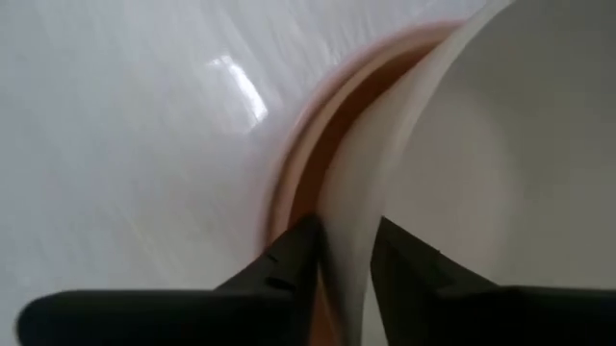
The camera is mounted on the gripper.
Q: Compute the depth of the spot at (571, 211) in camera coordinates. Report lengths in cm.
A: 15.7 centimeters
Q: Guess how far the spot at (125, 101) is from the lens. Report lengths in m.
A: 0.179 meters
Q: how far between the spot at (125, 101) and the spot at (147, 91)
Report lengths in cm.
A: 1.3 centimeters
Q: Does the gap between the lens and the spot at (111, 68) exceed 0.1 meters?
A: Yes
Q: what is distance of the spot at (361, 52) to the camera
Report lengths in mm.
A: 220 millimeters
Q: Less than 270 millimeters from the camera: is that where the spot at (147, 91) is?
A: Yes
